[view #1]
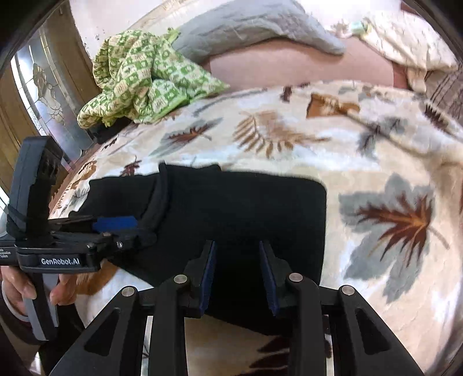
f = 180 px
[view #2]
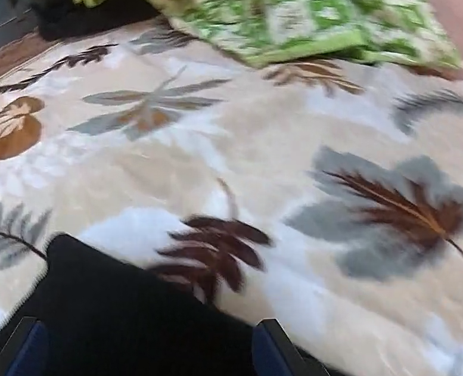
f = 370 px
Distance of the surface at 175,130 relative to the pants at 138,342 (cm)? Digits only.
16.4
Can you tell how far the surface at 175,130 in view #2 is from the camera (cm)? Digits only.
27.3
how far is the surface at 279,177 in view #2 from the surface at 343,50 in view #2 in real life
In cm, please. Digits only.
20.6
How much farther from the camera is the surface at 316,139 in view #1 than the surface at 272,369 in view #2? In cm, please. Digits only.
13.7
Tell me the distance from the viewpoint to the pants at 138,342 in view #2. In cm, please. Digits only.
15.6
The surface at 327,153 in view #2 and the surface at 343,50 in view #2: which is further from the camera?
surface at 343,50 in view #2
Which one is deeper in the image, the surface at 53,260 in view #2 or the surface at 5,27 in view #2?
surface at 5,27 in view #2
